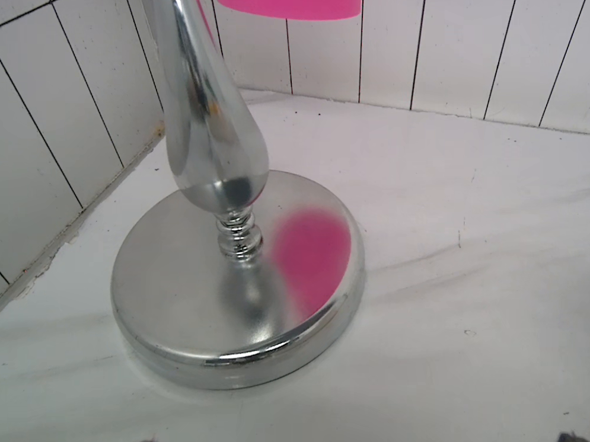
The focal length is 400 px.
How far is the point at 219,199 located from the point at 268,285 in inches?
2.29

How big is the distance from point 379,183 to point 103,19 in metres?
0.270

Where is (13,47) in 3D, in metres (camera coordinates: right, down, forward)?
(-0.189, -0.110, 0.303)

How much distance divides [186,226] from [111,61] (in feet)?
0.672

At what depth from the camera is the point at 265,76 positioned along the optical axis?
0.402 m

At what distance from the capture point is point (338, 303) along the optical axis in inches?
8.54

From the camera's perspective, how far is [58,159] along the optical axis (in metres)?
0.340

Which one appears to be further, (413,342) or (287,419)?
(413,342)

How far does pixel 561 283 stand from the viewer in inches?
9.00

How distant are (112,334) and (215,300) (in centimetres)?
6.2

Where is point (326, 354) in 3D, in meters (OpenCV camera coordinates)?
(0.018, 0.067, 0.210)

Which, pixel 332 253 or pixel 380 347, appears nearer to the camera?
pixel 380 347

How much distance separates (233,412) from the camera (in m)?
0.193

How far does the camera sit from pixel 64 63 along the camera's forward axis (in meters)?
0.340

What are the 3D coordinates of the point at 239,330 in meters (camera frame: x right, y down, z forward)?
(-0.026, 0.051, 0.202)

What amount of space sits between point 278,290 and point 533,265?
0.164 metres

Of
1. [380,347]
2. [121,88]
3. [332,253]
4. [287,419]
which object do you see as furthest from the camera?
[121,88]

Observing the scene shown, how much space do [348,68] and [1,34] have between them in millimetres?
256

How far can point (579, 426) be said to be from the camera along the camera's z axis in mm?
172

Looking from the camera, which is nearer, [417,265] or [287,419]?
[287,419]

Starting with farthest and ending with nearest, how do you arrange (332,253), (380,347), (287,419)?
(332,253) > (380,347) > (287,419)

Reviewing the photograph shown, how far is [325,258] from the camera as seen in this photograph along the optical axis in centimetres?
23.4

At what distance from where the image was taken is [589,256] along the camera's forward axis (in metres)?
0.241
